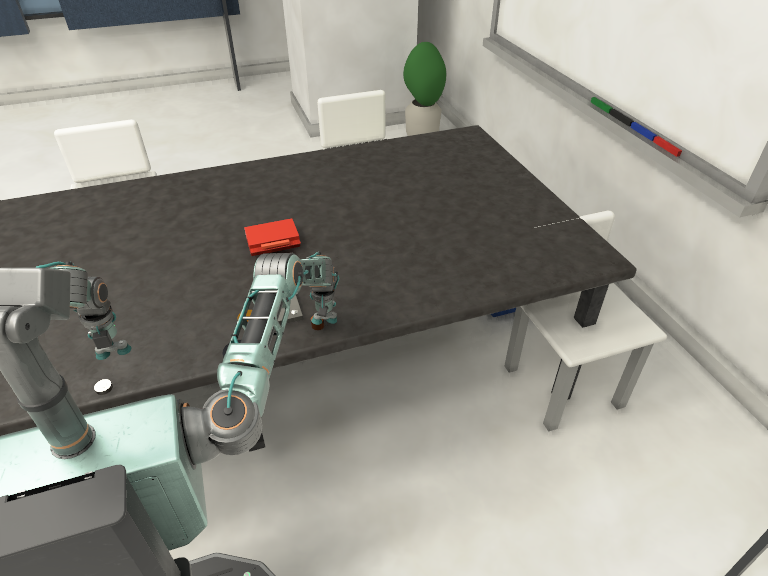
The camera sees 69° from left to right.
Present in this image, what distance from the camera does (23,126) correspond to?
4.60m

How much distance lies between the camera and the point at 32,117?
473.6 cm

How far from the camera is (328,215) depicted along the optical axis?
220.7cm

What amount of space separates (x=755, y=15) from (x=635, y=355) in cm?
130.6

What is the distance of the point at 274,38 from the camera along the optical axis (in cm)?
537.1

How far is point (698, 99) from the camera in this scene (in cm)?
230.2

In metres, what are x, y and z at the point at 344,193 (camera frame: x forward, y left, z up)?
(2.333, 0.165, 0.395)

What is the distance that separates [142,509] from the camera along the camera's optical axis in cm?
85.8

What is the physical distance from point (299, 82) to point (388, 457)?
3.30 meters

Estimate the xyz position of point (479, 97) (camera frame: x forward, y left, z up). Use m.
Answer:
(4.193, -0.717, 1.430)

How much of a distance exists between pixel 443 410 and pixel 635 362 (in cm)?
80.5

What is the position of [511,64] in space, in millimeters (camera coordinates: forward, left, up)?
(3463, -791, 1386)

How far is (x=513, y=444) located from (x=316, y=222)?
1202 mm

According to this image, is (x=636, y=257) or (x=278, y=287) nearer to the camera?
(x=278, y=287)

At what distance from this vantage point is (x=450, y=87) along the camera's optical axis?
4.63 m

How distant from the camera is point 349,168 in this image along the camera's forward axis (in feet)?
8.19

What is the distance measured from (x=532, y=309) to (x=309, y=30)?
279.9 cm

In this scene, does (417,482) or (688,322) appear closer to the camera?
(417,482)

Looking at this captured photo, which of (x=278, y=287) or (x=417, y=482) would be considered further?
(x=417, y=482)

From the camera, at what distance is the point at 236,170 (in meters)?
2.48

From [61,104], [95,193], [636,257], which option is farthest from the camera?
[61,104]

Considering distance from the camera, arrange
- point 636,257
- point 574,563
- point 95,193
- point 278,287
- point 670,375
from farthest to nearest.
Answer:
point 636,257 > point 670,375 > point 95,193 > point 574,563 > point 278,287

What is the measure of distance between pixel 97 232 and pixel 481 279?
1.45 meters
